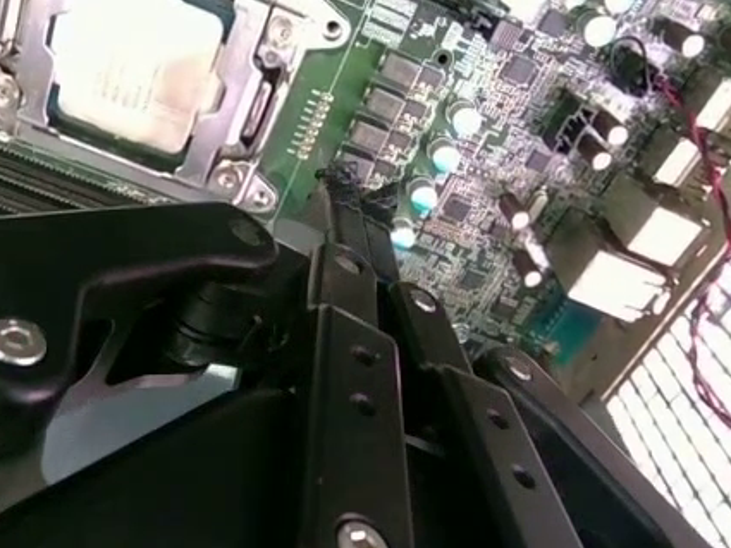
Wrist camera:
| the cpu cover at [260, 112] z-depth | 7.7 inches |
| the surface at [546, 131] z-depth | 8.2 inches |
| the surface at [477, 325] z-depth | 9.6 inches |
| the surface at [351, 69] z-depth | 7.7 inches |
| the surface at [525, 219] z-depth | 8.3 inches |
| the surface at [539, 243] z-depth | 8.9 inches |
